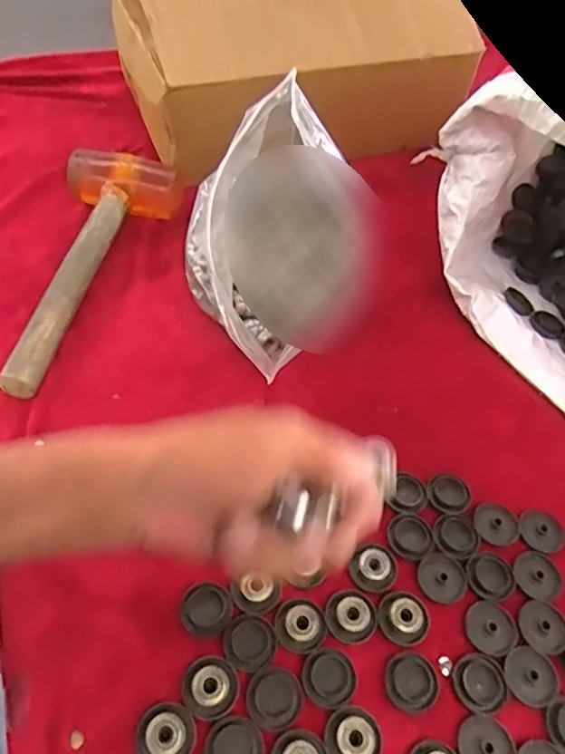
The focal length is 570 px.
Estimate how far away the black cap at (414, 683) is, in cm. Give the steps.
Edges: (411, 652), (411, 714)
True size ≈ 3.8 cm
Size in the image = 714 − 652 = 62 px
Depth = focal length × true size / size in the image = 570 × 3.8 / 62 = 34.9 cm
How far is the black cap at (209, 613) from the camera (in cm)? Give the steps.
Edges: (206, 582), (206, 637)
True size ≈ 3.5 cm
Size in the image = 637 − 582 = 55 px
Depth = focal length × true size / size in the image = 570 × 3.5 / 55 = 36.3 cm
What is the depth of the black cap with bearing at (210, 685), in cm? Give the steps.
Edges: (210, 656), (210, 721)
True size ≈ 3.8 cm
Size in the image = 721 − 656 = 65 px
Depth = focal length × true size / size in the image = 570 × 3.8 / 65 = 33.3 cm
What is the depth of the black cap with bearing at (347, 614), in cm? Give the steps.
Edges: (351, 590), (351, 644)
True size ≈ 3.5 cm
Size in the image = 644 − 590 = 54 px
Depth = focal length × true size / size in the image = 570 × 3.5 / 54 = 36.9 cm
